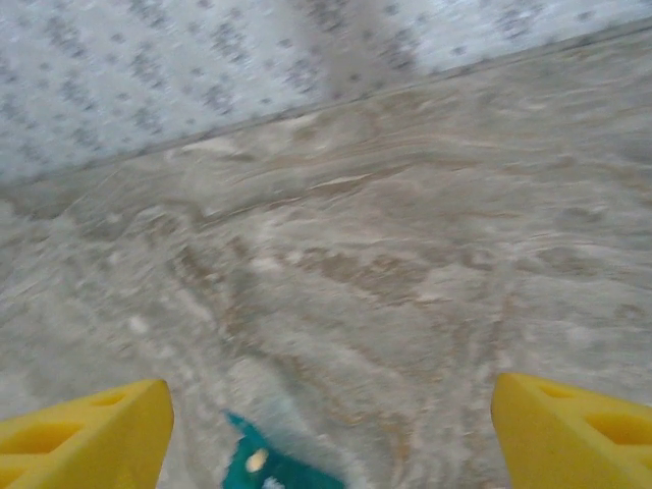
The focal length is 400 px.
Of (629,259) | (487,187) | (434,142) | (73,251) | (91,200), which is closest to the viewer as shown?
(629,259)

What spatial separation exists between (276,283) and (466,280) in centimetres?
17.2

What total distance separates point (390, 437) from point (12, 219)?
66.2cm

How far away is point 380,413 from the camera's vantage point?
0.292 m

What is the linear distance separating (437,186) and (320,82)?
0.668ft

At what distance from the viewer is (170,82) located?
482mm

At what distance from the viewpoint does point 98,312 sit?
45.1 cm

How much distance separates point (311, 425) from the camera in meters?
0.306

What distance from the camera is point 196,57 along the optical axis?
45.0 centimetres

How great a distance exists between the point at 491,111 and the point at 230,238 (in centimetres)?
29.5

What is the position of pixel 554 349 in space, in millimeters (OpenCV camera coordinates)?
(156, 72, 270)

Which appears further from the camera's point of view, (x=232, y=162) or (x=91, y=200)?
(x=91, y=200)

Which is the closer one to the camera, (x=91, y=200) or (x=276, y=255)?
(x=276, y=255)

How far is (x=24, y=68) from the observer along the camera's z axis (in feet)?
1.578

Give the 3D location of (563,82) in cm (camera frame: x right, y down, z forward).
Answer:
(22.3, -15.4, 37.1)

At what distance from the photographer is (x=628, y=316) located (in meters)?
0.264

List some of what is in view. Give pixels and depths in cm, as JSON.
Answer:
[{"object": "containers", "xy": [269, 468], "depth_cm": 28.6}]

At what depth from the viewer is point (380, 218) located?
1.224ft
